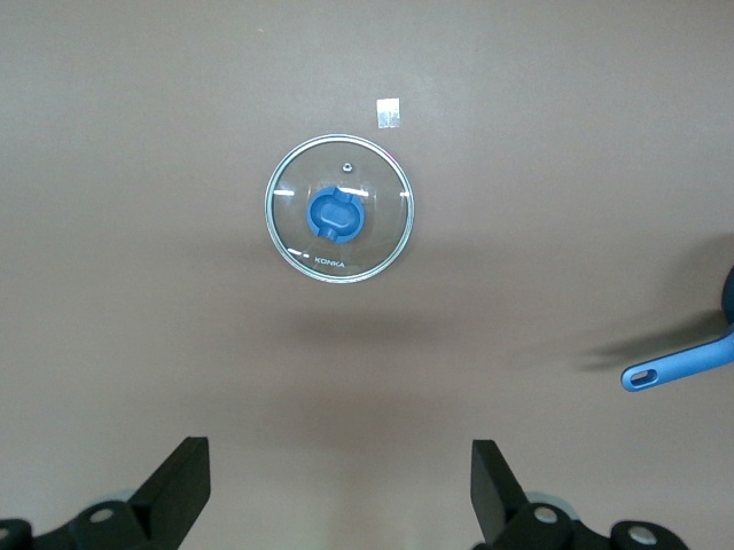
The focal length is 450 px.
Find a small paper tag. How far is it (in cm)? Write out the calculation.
Position in the image: (389, 112)
Endpoints: (388, 99), (388, 127)
Apparent size = 127 − 99 = 28 px
True size ≈ 3.0 cm
Depth = focal length × true size ÷ apparent size = 450 × 3.0 ÷ 28 = 48.2 cm
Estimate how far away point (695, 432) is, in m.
0.590
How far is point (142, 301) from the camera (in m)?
0.543
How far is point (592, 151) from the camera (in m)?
0.497
